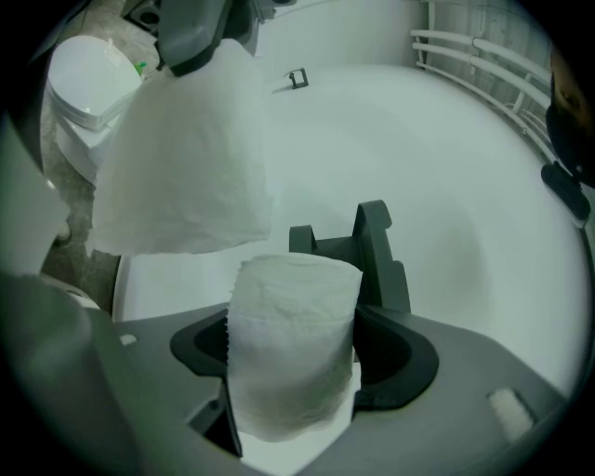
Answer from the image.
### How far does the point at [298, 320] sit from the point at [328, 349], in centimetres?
Around 3 centimetres

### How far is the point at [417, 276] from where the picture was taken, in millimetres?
Around 150 millimetres

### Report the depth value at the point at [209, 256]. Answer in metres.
Around 0.25 metres

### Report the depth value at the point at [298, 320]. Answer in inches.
Around 3 inches

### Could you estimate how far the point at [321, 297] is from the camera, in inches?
Around 3 inches

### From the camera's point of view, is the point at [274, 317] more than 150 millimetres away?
Nope

